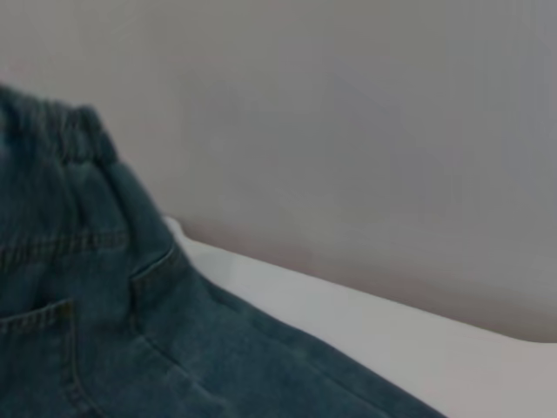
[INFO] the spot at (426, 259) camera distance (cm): 37
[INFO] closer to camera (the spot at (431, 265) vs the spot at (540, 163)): spot at (540, 163)
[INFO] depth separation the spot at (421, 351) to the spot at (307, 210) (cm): 9
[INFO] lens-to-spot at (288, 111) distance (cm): 38
